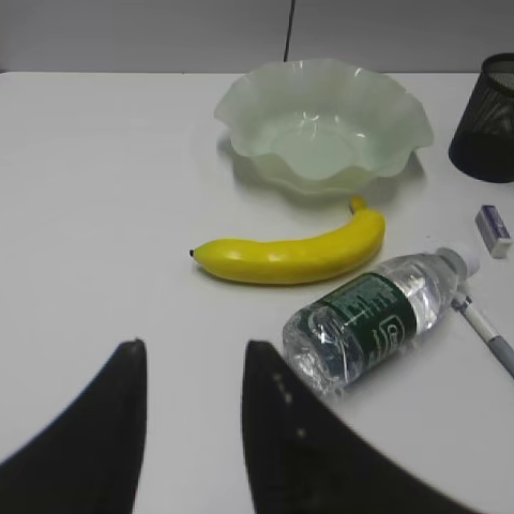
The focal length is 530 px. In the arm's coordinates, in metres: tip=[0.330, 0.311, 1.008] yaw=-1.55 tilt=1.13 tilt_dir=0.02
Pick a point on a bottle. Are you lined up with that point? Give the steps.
Bottle: pixel (339, 336)
Where the gripper would land if lowered vertically: below the image
Gap right in the image ≈ 0.107 m
Gap up in the image ≈ 0.143 m
Image right, in the arm's axes = (cos(yaw), sin(yaw)) = (cos(-1.55), sin(-1.55)) = (0.021, -1.000)
Image up, in the arm's axes = (-sin(yaw), cos(yaw)) = (1.000, 0.021)
Move = gap right × image right + gap up × image up = 0.107 × (0.021, -1.000) + 0.143 × (1.000, 0.021) = (0.145, -0.104) m
Goal = tip + move = (0.330, 0.311) + (0.145, -0.104) = (0.475, 0.207) m
Length of the move = √(0.145² + (-0.104)²) = 0.178 m
Lined up (within 0.02 m)? 0.178 ≥ 0.02, so no
